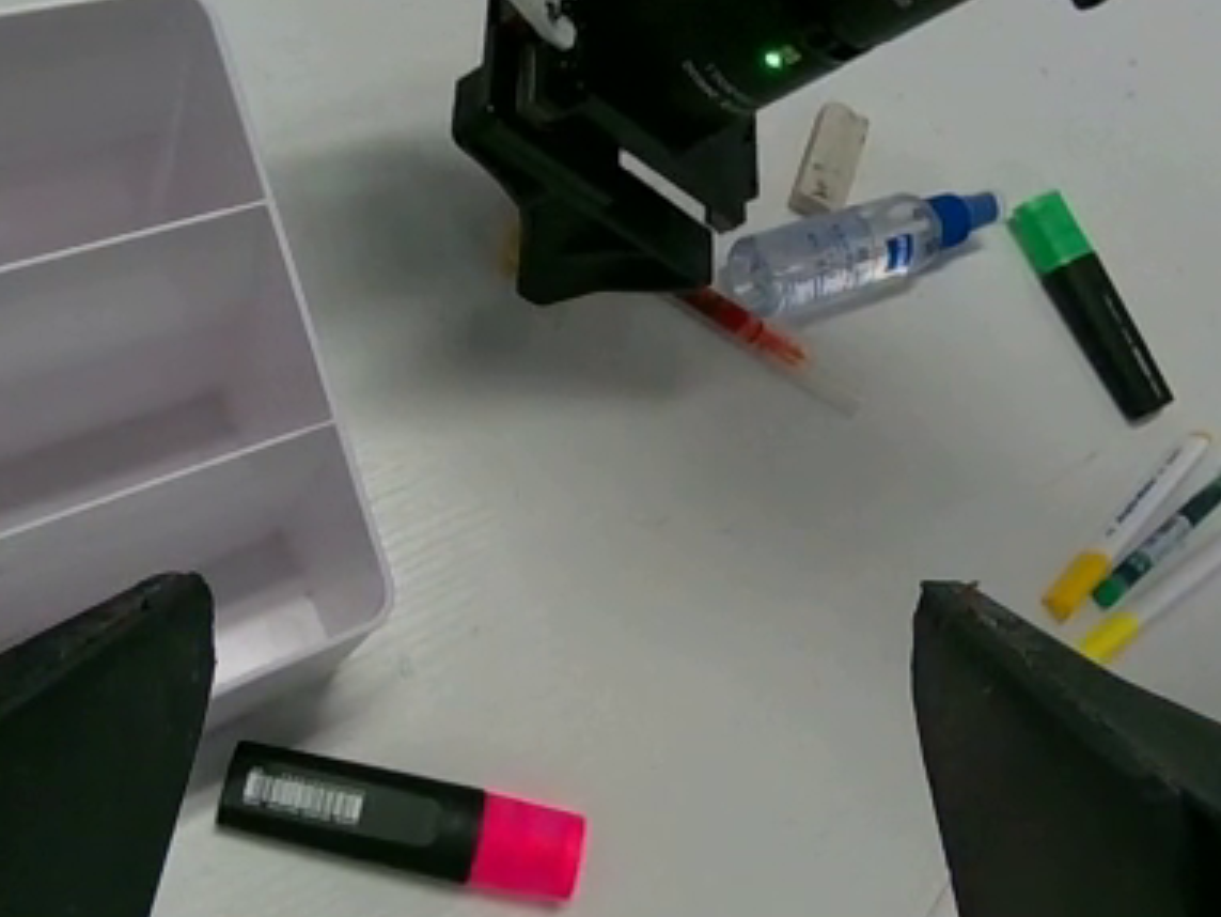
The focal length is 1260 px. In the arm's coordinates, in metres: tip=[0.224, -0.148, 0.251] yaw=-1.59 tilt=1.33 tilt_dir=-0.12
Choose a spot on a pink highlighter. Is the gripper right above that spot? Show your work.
Pink highlighter: pixel (386, 819)
Going straight down, the gripper lands at: (266, 852)
Gap right in the picture ≈ 0.031 m
Gap up in the picture ≈ 0.010 m
Picture right, in the arm's axes = (cos(yaw), sin(yaw)) = (cos(-1.59), sin(-1.59)) = (-0.019, -1.000)
Picture up, in the arm's axes = (-sin(yaw), cos(yaw)) = (1.000, -0.019)
Move = gap right × picture right + gap up × picture up = 0.031 × (-0.019, -1.000) + 0.010 × (1.000, -0.019) = (0.009, -0.031) m
Goal = tip + move = (0.224, -0.148) + (0.009, -0.031) = (0.233, -0.179) m
Distance to move = √(0.009² + (-0.031)²) = 0.032 m
Lined up (within 0.02 m)? 0.032 ≥ 0.02, so no
